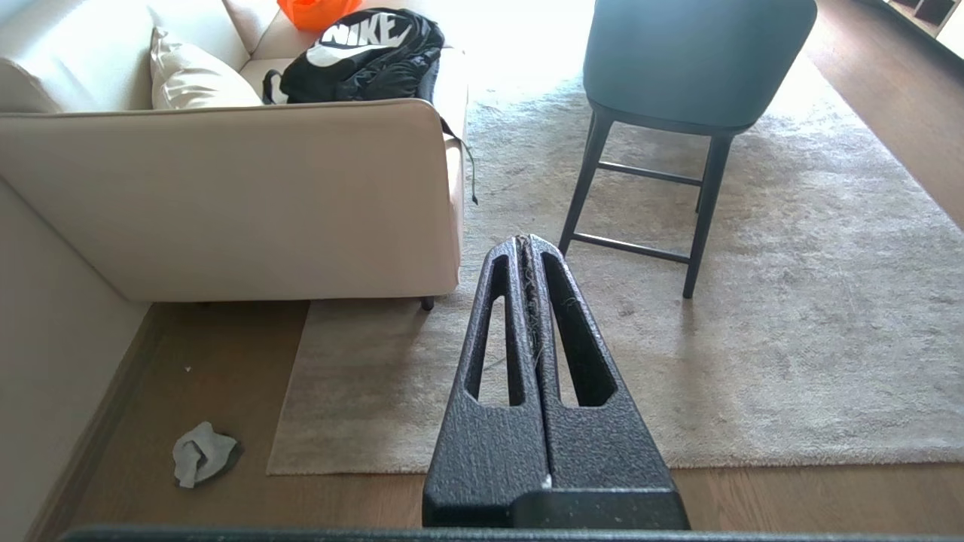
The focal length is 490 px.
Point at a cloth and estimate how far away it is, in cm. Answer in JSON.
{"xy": [202, 452], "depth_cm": 106.2}
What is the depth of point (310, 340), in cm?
128.4
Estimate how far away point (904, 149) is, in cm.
173.1
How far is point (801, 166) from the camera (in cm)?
167.1
